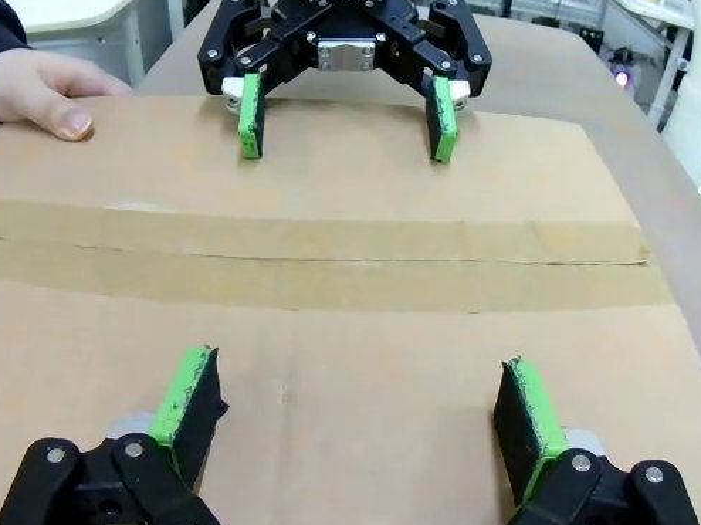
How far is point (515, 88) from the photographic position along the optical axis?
0.551m

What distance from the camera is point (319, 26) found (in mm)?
257

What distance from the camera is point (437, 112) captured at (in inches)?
9.42

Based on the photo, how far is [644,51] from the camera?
5.281 feet

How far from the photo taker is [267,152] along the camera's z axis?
24.6 cm

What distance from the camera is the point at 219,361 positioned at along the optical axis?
155 millimetres

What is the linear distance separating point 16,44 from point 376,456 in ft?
1.101

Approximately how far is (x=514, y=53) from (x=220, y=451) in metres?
0.654

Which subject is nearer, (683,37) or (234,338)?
(234,338)

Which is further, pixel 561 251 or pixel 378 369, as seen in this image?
pixel 561 251

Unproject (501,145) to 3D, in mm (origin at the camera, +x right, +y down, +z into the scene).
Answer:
(78, -59, 252)

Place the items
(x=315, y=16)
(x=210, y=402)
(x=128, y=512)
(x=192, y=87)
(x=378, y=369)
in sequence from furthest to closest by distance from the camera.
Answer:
(x=192, y=87) > (x=315, y=16) > (x=378, y=369) > (x=210, y=402) > (x=128, y=512)

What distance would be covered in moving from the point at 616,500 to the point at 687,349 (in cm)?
10.2

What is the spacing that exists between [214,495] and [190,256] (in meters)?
0.093

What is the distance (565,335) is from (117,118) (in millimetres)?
249

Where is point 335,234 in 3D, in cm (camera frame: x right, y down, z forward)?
(-0.6, -1.1, 19.9)

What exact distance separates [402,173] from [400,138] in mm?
33

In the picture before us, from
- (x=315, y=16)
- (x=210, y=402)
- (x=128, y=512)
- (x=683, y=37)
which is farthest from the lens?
(x=683, y=37)

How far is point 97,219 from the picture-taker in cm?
19.7

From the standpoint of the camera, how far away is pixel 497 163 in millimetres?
239

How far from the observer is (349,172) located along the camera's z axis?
23.8 cm

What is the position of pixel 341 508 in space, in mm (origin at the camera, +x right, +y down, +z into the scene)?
(-2, 64, 124)

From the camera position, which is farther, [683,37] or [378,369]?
[683,37]
